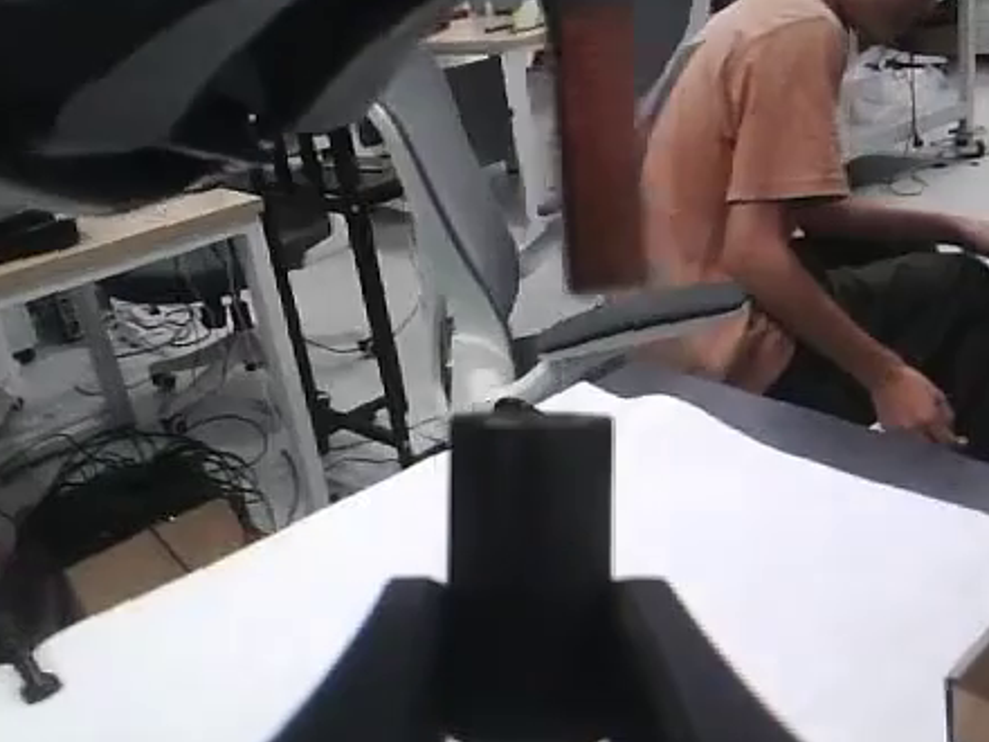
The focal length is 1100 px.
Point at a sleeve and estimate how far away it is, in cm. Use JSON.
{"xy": [783, 82], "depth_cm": 150.3}
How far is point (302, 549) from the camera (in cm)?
78.2
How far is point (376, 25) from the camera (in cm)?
15.0
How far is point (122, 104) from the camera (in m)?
0.127
